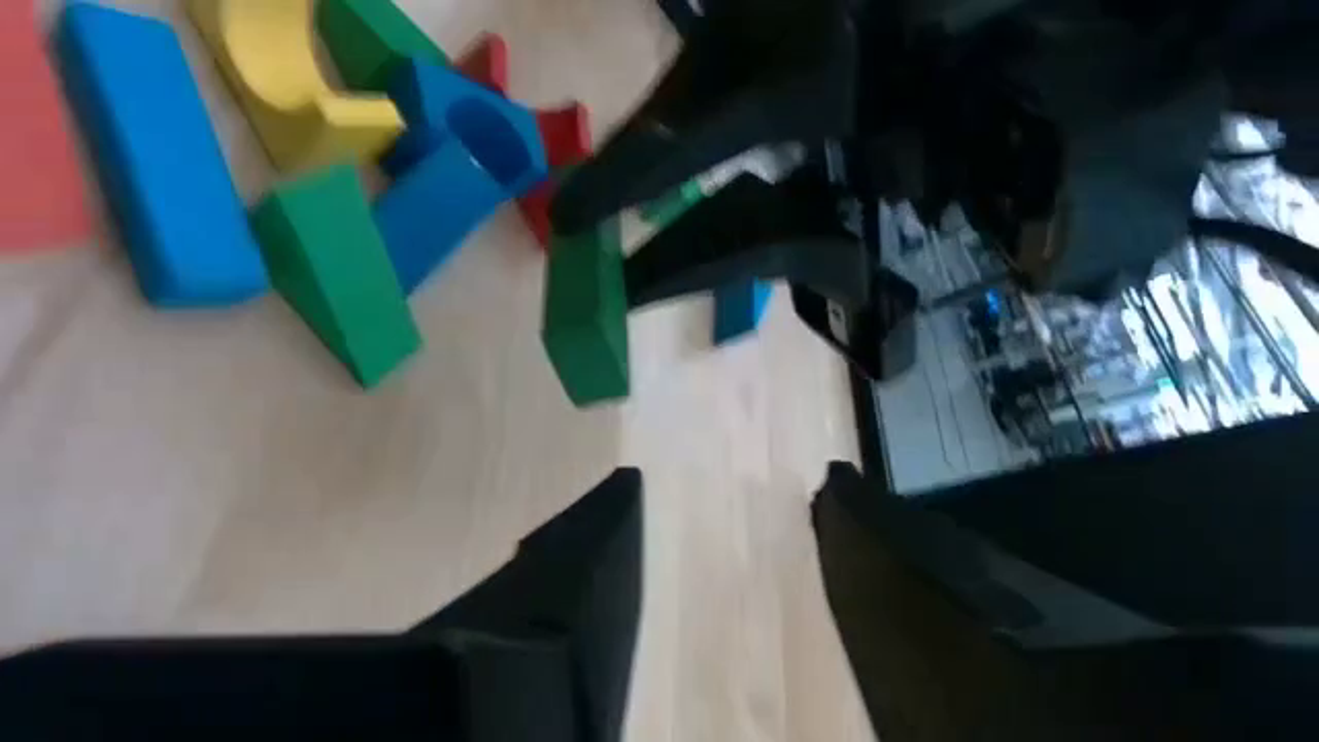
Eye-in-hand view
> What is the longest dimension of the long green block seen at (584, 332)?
4.3 cm
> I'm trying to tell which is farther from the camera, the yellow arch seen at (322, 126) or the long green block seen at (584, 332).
the yellow arch
